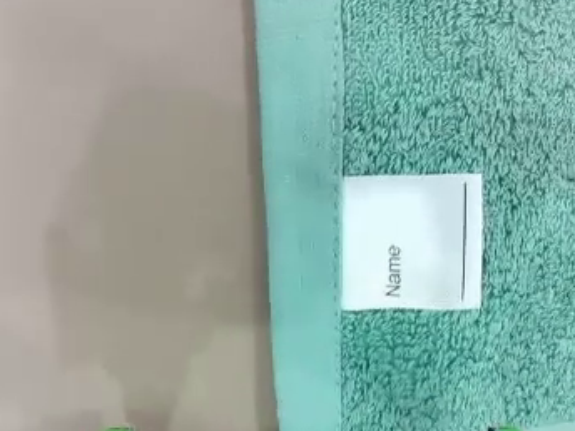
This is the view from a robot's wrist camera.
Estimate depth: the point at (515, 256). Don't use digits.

Fourteen centimetres

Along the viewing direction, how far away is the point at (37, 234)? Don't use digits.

Thirteen centimetres

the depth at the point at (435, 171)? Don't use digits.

Fourteen centimetres

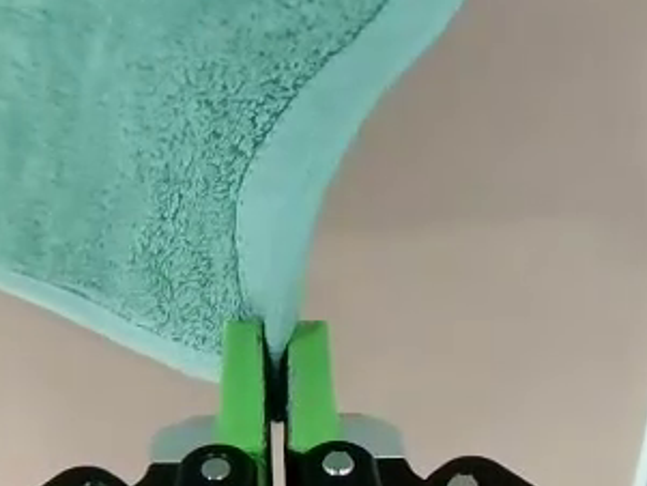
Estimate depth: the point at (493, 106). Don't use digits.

Thirty centimetres

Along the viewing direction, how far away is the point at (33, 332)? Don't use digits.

Thirty-two centimetres

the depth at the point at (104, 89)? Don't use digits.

Twenty-nine centimetres

